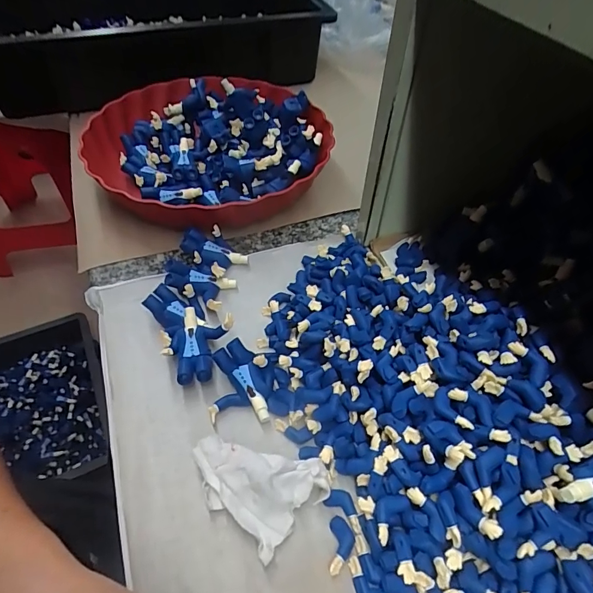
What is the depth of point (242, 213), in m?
0.41
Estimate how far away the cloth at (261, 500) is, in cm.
24.8
